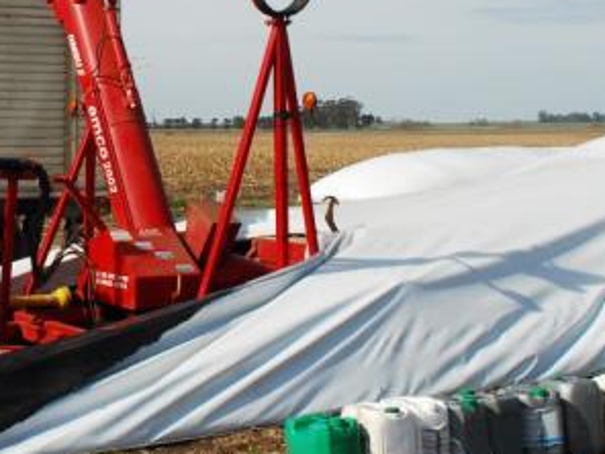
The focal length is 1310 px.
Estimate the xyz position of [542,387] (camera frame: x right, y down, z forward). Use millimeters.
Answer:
(1031, 696, 6038)

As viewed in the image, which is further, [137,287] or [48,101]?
[48,101]

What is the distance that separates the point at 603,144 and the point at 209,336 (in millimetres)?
5025

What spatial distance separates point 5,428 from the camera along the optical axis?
5326mm

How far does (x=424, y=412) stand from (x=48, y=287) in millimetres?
3187

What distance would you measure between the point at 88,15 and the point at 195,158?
37.3 meters

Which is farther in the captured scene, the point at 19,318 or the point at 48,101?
the point at 48,101

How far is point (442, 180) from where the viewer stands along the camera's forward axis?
13039 mm

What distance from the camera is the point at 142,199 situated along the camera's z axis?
6.97 m

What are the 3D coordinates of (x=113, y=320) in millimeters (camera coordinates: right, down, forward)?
(-1010, 502, 7000)

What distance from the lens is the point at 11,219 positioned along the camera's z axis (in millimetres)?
6643

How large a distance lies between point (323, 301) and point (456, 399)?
0.94 meters

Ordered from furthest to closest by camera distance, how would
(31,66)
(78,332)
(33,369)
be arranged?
1. (31,66)
2. (78,332)
3. (33,369)

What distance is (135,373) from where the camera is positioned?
5.79 m

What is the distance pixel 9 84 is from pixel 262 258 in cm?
402

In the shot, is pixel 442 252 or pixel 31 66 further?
pixel 31 66

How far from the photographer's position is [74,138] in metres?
10.8

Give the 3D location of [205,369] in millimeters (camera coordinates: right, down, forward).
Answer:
(-441, 641, 5963)

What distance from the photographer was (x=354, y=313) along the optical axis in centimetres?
644

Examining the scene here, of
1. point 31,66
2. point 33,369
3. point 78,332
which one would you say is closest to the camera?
point 33,369

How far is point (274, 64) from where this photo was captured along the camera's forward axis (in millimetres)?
6728

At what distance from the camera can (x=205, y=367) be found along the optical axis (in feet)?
19.6

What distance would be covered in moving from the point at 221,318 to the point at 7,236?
51.0 inches
